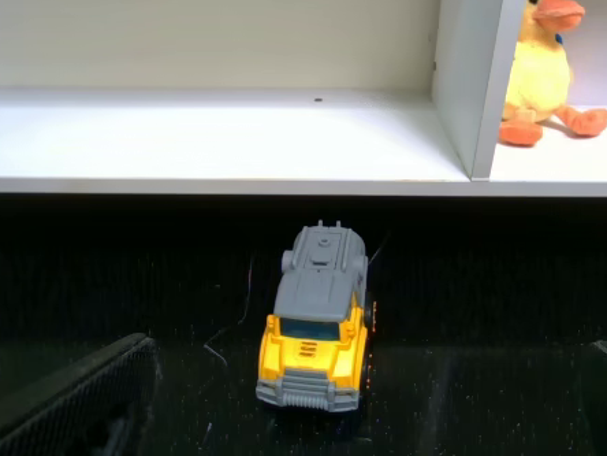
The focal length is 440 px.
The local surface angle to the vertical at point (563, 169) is 84°.
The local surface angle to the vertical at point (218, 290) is 90°.
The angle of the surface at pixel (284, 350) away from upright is 58°.
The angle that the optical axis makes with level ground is 33°.
